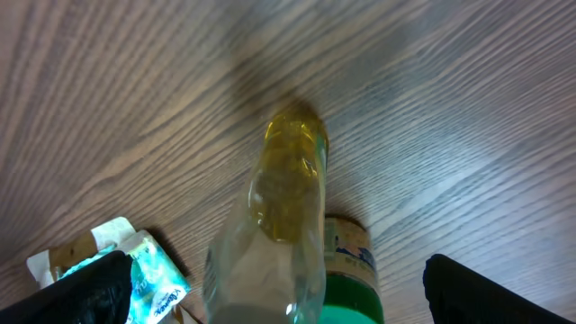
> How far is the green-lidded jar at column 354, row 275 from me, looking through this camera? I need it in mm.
Somewhere near 181 millimetres.
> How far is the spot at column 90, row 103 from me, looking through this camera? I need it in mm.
Somewhere near 221 millimetres.
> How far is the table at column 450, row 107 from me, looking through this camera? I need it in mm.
Somewhere near 187 millimetres.
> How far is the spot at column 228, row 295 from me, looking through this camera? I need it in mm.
Somewhere near 88 millimetres.
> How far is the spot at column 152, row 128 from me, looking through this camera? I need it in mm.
Somewhere near 224 millimetres.
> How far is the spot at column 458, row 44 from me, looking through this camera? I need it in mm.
Somewhere near 171 millimetres.
